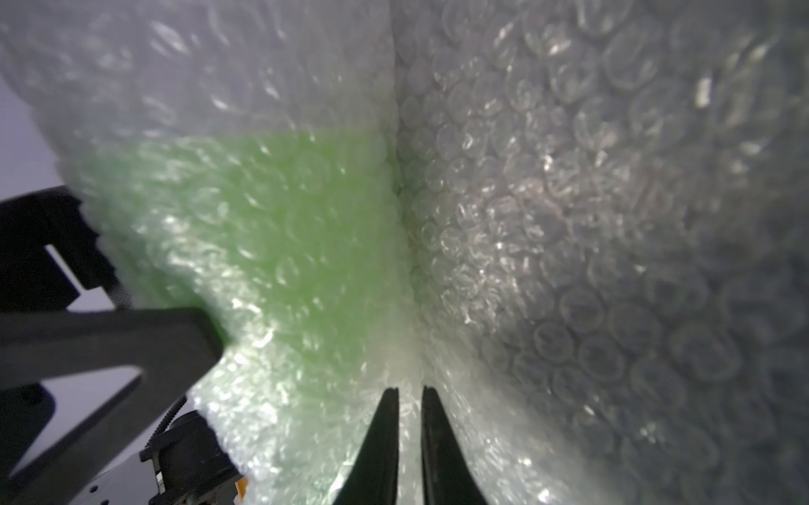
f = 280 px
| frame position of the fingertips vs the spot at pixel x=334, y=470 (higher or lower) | Higher. |
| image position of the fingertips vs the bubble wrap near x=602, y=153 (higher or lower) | Lower. |
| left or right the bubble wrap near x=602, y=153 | Right. |
